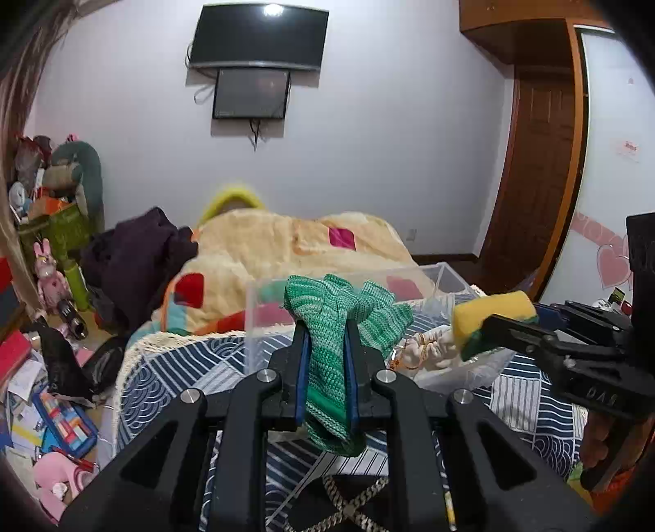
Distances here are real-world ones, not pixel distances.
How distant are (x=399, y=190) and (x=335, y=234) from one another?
1.135 meters

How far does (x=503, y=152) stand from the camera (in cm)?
174.2

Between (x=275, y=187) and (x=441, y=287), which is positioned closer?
(x=441, y=287)

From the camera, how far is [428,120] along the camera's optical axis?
4.871ft

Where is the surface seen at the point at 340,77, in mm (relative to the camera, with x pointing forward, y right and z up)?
(1205, 74, 1122)

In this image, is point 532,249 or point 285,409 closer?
point 285,409

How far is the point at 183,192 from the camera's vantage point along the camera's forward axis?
50.26 inches

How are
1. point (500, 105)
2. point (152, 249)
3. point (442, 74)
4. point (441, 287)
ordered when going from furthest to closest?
point (500, 105)
point (442, 74)
point (152, 249)
point (441, 287)

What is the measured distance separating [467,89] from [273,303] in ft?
7.149

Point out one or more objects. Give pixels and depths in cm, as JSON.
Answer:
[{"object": "wooden door", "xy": [532, 163], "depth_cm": 145.9}]

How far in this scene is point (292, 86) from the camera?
1168 mm

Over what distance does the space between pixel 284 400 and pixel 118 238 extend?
0.745m

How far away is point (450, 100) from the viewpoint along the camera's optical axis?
1.433 meters

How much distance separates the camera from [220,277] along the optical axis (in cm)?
56.7

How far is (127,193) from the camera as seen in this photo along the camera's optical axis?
44.57 inches

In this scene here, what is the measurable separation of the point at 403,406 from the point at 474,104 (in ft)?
7.521

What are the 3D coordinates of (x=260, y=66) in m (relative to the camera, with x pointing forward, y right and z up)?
(1.012, -0.362, 1.067)

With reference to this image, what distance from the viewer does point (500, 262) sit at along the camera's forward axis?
6.286 ft
